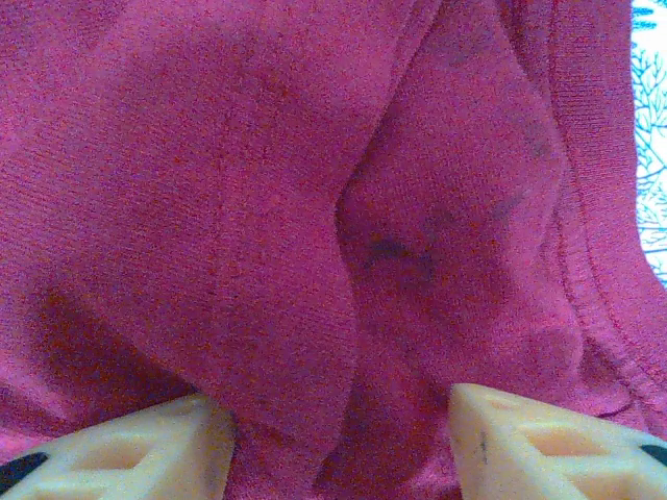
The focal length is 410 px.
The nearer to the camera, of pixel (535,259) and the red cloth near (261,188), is the red cloth near (261,188).
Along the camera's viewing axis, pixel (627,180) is 10.3 cm out.
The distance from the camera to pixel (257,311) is 7.7 cm.
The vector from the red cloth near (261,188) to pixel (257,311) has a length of 2.3 cm.
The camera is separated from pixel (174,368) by 7.9 cm.
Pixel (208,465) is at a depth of 7.9 cm.
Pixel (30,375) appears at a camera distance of 7.8 cm.
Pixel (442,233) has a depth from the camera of 9.1 cm.
